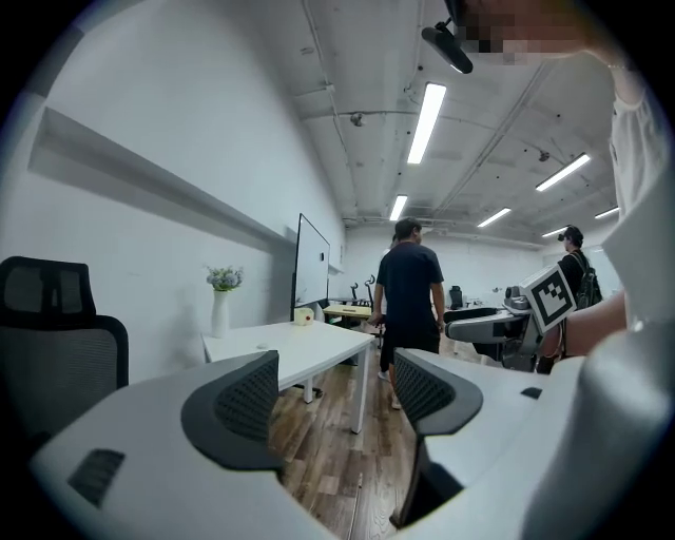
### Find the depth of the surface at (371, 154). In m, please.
Around 2.433 metres.

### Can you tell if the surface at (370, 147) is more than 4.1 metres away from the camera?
Nope.

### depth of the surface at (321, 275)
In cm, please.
Around 218.0 centimetres.

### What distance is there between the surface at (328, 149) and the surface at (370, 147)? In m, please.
Around 0.723 metres.

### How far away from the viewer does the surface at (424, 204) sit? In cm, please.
Around 396.5 centimetres.

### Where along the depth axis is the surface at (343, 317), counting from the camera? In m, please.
Around 2.175 metres.

